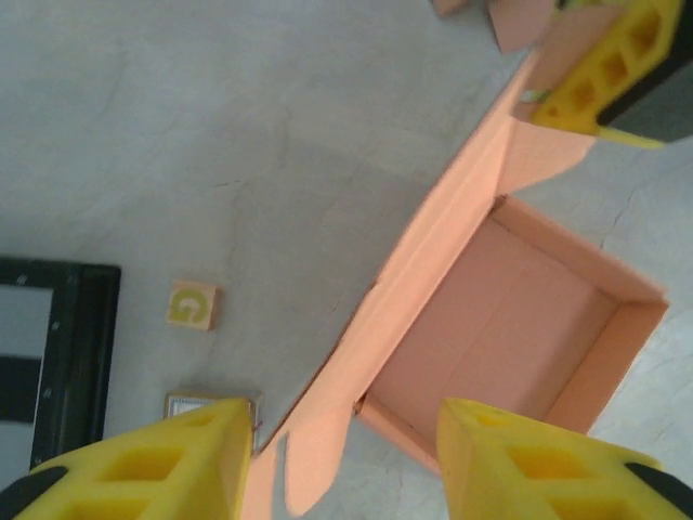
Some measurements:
To fit around the small lettered wood block near (x=193, y=306), the fingers should spread 0.030 meters.
The actual distance between the tray near (x=509, y=325) and the small lettered wood block near (x=193, y=306) is close to 0.205 meters.
The distance from the camera to the tray near (x=509, y=325) is 0.273 meters.
The small lettered wood block near (x=193, y=306) has a depth from the camera of 0.276 meters.
